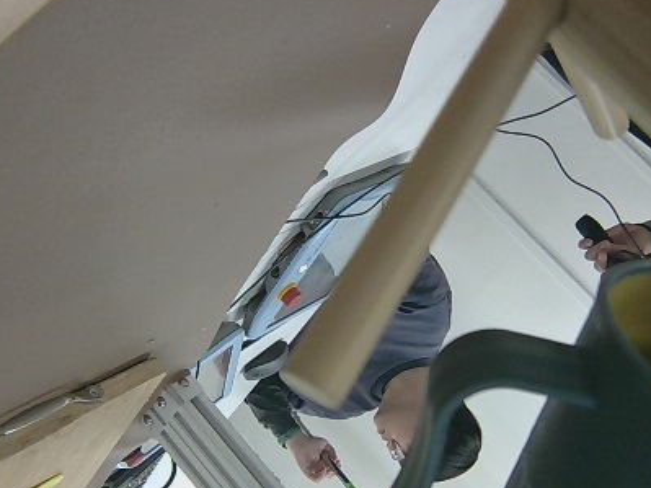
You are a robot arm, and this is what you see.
pixel x=271, y=126 vs pixel x=431, y=165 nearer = Pixel x=431, y=165.
camera range gap pixel x=126, y=337 over pixel x=615, y=39 = 0.38 m.
nearest pick (pixel x=116, y=279, pixel x=615, y=244) = Pixel x=116, y=279.
pixel x=38, y=332 depth estimate = 0.40 m.
point-to-point distance pixel x=615, y=39–pixel x=431, y=165 = 0.04 m.
